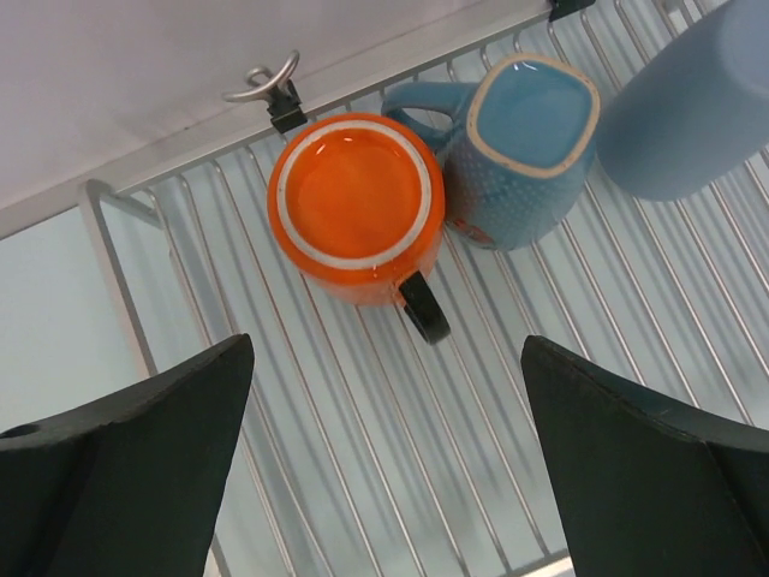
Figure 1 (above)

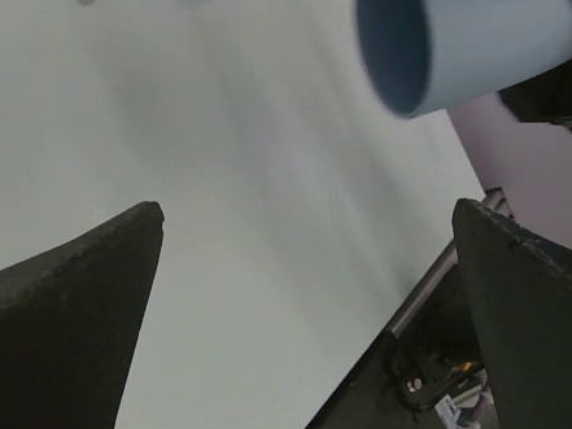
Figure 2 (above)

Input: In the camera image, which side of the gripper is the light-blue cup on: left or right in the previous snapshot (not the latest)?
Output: right
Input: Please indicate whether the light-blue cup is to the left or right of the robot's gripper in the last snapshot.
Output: right
